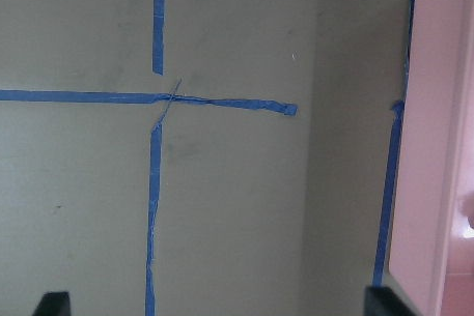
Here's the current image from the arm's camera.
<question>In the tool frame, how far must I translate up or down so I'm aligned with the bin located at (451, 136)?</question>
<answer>Up by 2.7 centimetres</answer>
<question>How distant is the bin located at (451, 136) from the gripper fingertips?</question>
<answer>About 31.1 centimetres</answer>
